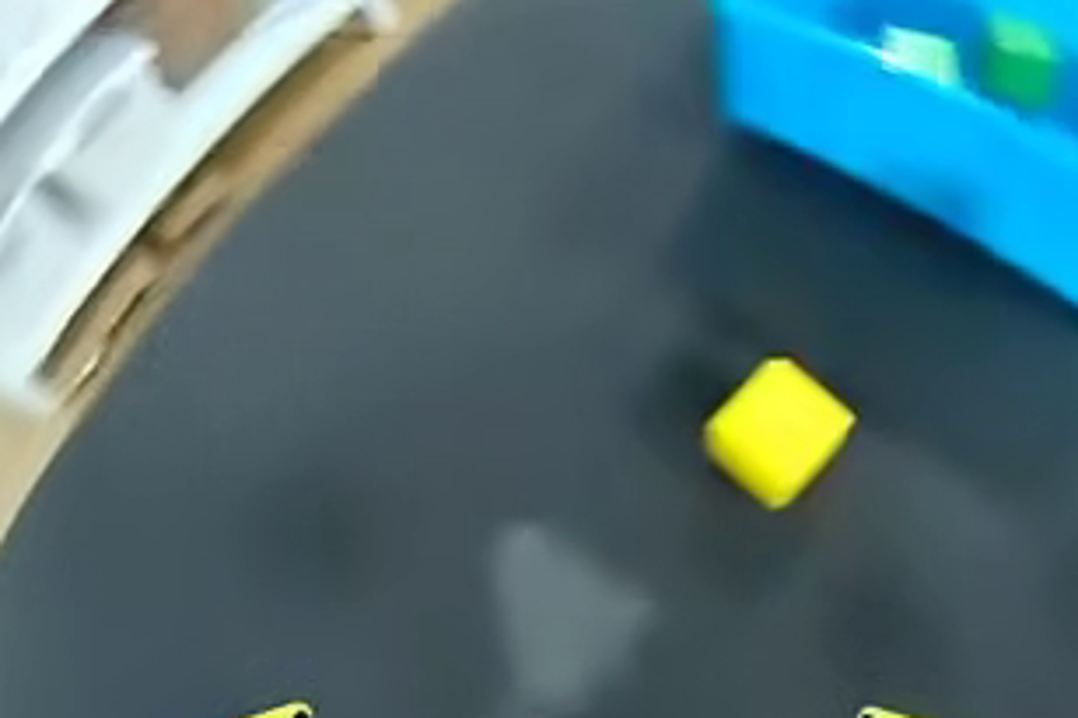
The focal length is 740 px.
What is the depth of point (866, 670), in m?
0.217
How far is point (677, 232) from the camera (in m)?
0.280
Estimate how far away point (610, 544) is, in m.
0.245
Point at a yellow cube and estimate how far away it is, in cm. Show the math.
Position in the image: (782, 439)
Endpoints: (735, 394), (820, 472)
Span in pixels = √((820 − 735)² + (472 − 394)²) = 115 px
Physical span ≈ 3.5 cm
Depth = focal length × physical span / span in pixels = 740 × 3.5 / 115 = 22.5 cm
